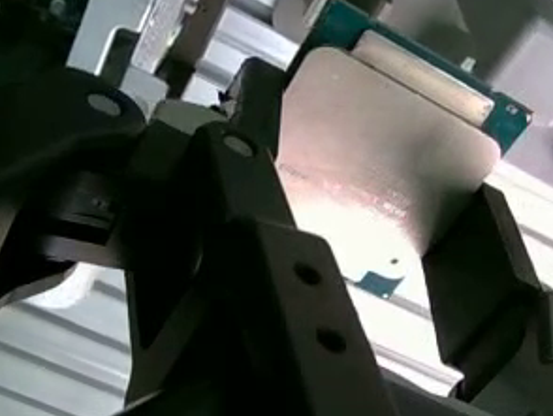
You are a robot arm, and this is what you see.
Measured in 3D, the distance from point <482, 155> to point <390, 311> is 12.5 inches.
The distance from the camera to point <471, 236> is 5.6 inches.
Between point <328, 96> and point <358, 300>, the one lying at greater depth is point <358, 300>.
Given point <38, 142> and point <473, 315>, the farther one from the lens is point <473, 315>.
